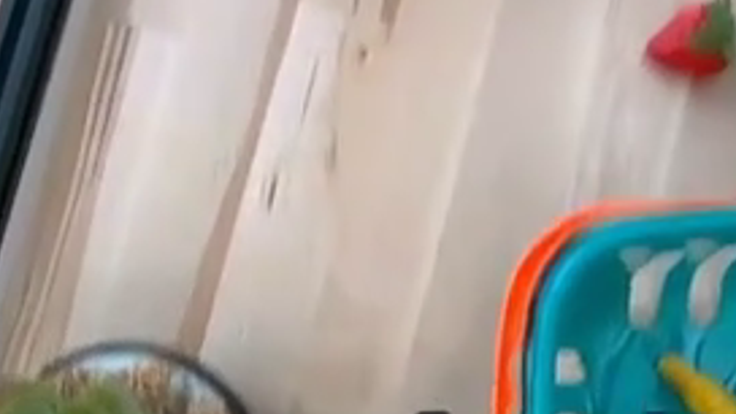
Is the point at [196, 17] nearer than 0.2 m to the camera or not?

no

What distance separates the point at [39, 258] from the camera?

Somewhere near 0.398 m.

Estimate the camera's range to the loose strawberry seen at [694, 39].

Roughly 0.362 m.

